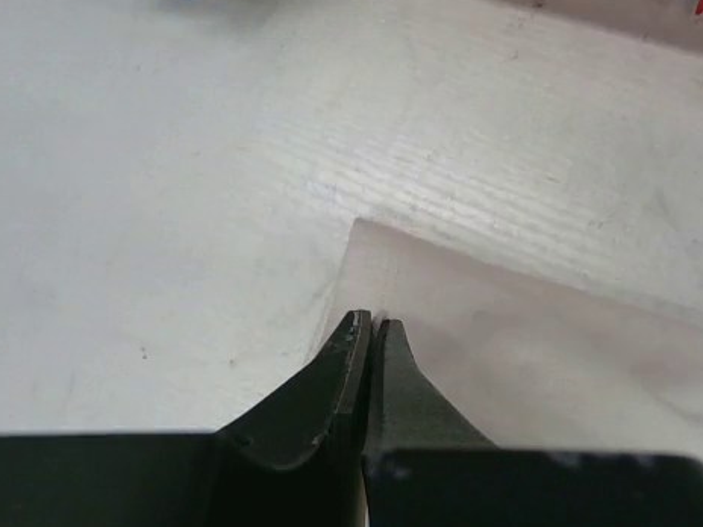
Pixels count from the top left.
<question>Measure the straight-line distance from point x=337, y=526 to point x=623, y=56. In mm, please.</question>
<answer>212 millimeters</answer>
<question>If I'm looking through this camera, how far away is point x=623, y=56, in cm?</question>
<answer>21.4 centimeters</answer>
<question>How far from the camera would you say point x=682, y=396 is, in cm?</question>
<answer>20.6 centimeters</answer>
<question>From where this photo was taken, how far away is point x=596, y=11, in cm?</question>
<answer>21.6 centimeters</answer>
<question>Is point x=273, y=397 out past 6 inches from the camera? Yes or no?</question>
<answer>no</answer>
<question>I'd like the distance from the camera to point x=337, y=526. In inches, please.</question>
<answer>2.4 inches</answer>
